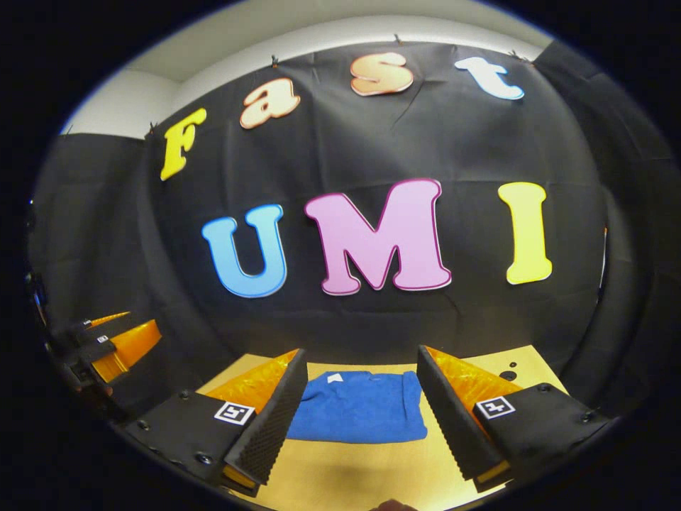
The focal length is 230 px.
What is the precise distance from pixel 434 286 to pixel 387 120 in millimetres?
524

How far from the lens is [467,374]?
3.56 inches

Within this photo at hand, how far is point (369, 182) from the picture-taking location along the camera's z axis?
54.0 cm

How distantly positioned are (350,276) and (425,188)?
0.320 m

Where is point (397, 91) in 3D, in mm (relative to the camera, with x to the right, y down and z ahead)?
(158, -554, 494)

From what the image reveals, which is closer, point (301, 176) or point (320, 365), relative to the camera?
point (301, 176)

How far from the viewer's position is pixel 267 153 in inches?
24.32

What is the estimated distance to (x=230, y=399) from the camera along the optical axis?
0.076m

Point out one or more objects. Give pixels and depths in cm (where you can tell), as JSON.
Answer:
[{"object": "white tag", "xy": [336, 377], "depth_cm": 63.0}, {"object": "wooden table", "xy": [353, 475]}]

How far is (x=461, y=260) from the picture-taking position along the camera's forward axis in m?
0.510

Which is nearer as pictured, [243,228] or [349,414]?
[349,414]

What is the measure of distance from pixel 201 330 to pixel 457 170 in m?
1.096

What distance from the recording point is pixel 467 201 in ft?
1.587

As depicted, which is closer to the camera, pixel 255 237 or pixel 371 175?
pixel 371 175

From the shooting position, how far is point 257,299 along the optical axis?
0.709 meters

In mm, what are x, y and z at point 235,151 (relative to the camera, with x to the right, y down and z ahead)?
(-368, -407, 651)

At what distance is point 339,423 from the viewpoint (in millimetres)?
401

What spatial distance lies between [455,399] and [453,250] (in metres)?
0.503
